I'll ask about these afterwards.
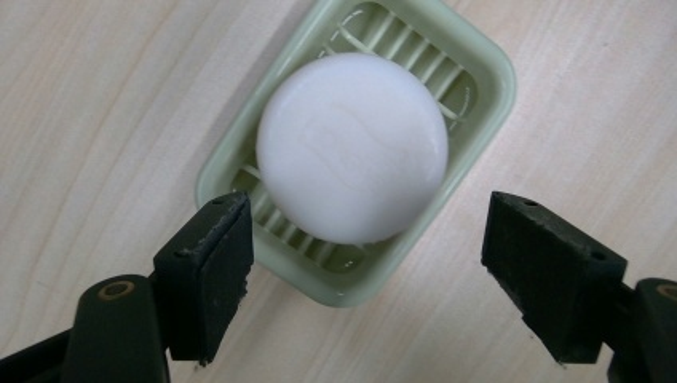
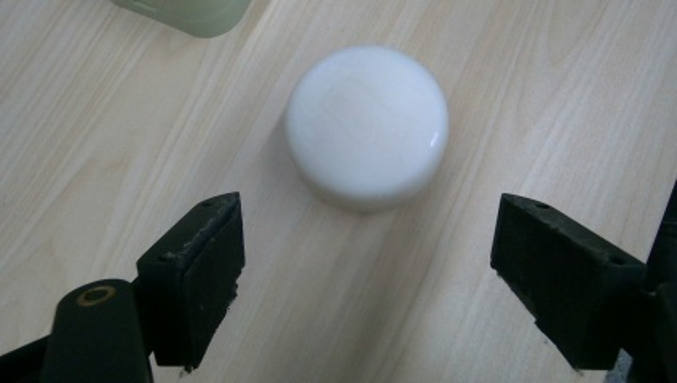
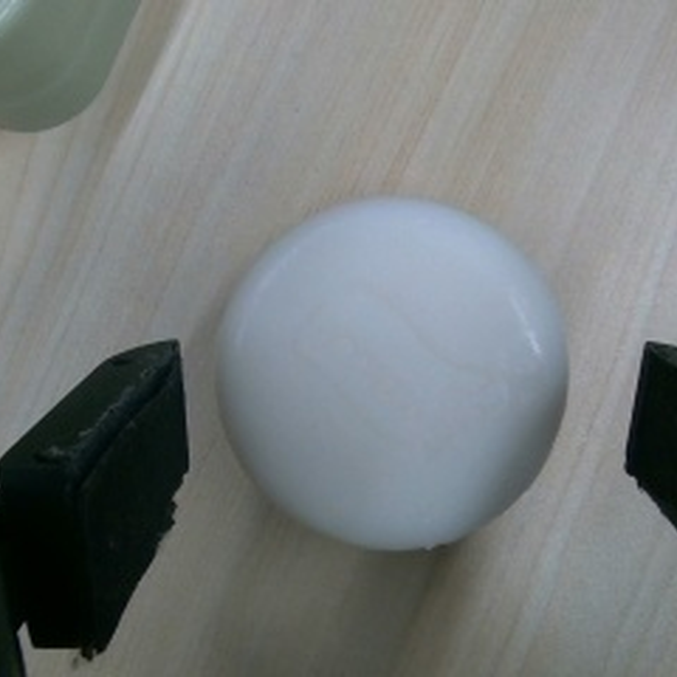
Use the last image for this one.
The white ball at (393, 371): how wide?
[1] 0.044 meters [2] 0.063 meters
2

